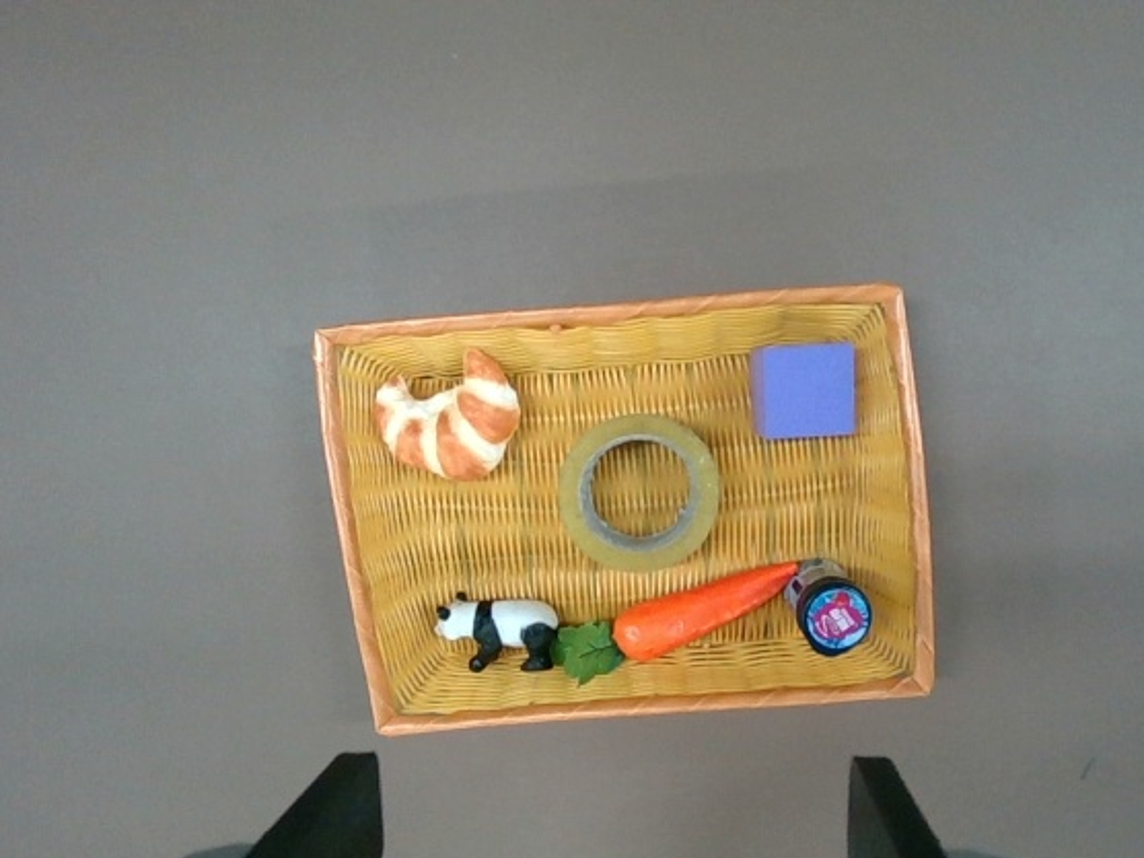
In a smallest-to-largest lineup, would putting the tape before the basket seen at [422, 535] be a mistake?
no
Would a positive result for the width of the basket seen at [422, 535] minus the width of the tape indicate a calculation mistake?
no
